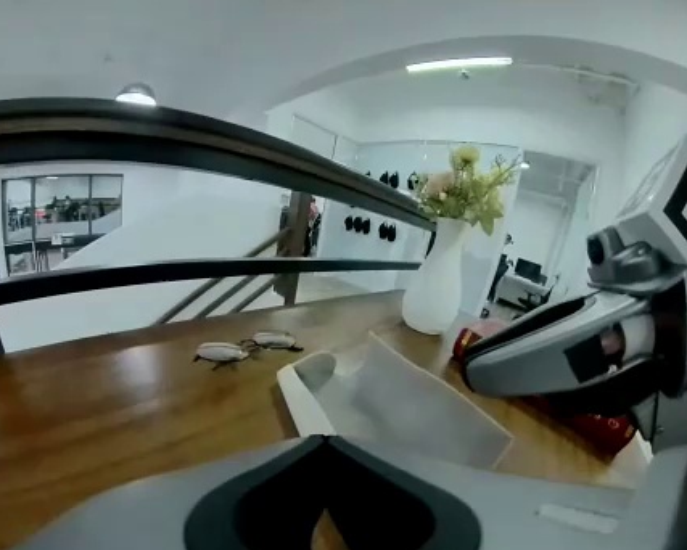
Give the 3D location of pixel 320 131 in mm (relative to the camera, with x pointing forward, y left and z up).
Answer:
(3394, 293, 2115)

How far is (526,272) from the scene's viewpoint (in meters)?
4.40

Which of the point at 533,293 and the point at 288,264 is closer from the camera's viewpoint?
the point at 288,264

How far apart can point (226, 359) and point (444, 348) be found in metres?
0.33

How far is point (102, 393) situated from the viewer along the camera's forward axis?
124 mm

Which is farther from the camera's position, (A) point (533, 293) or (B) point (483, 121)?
(A) point (533, 293)

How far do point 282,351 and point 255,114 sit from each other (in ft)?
11.37

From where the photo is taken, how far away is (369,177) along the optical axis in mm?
614

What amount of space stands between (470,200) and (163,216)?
198.5cm

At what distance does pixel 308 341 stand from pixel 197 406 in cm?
16.4

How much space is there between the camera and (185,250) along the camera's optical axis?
1.69 meters

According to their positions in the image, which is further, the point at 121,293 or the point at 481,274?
the point at 481,274

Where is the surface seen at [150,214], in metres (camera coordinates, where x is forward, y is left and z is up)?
(1.508, 1.411, 0.512)

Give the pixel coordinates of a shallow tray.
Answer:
(423, 399)

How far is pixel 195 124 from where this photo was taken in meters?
0.29

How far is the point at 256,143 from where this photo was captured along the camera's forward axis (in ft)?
1.22

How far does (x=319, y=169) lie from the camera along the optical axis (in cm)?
48.3

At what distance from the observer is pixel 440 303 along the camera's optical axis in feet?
1.32
